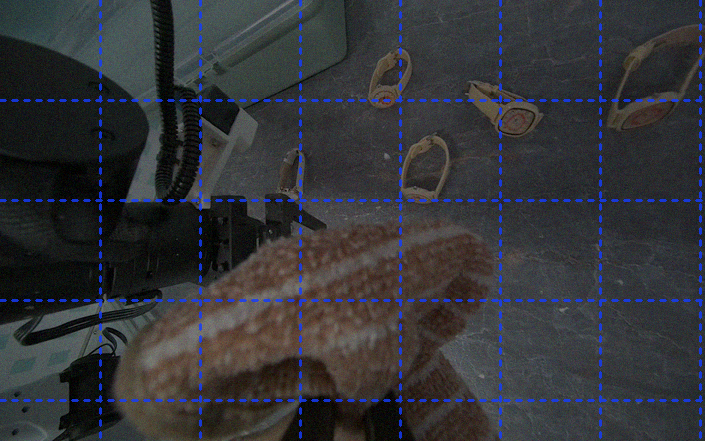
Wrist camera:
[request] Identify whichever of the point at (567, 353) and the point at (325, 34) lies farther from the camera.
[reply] the point at (325, 34)
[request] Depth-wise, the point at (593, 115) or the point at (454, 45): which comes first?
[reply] the point at (593, 115)
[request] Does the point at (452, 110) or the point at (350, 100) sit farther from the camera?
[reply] the point at (350, 100)
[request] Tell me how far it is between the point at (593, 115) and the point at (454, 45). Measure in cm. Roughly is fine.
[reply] approx. 17 cm
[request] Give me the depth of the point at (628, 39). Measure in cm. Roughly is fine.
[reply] approx. 24 cm
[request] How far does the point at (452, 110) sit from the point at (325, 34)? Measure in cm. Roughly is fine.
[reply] approx. 19 cm
